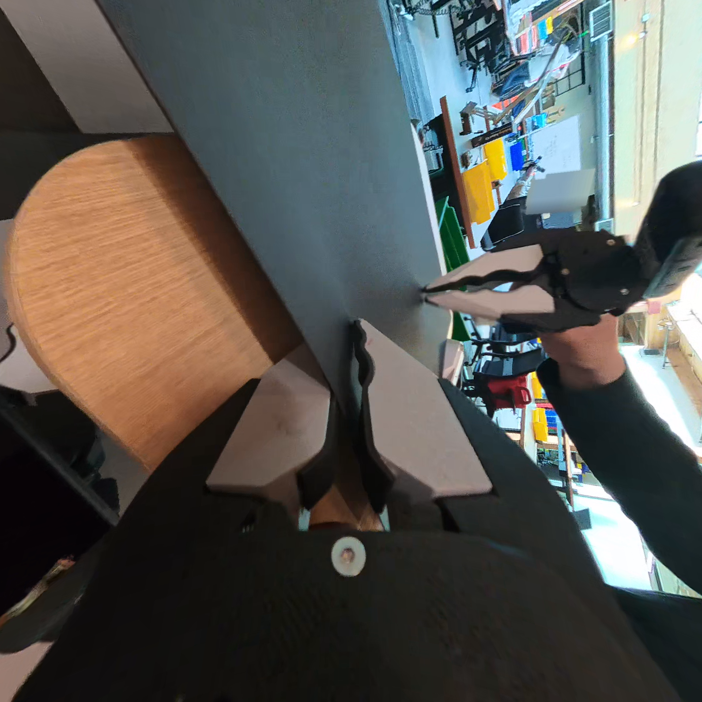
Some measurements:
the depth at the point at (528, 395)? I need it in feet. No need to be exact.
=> 9
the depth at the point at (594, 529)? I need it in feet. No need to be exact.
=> 13
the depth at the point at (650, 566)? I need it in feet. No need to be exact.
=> 12
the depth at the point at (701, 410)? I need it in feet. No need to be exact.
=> 15
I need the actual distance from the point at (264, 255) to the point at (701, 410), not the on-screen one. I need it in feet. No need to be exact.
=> 23
